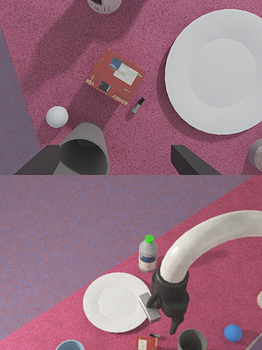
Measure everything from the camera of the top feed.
The axial distance from the jaws to the bolt at column 137, row 106 is 22.1 centimeters.
The remaining forward travel before the fingers are even with the ball at column 57, row 117 is 19.3 centimeters.
Measured against the claw, the plate at column 221, row 72 lies right.
Of the two candidates, the cup at column 84, row 152 and the box at column 115, row 76, the one nearest the TCP is the box.
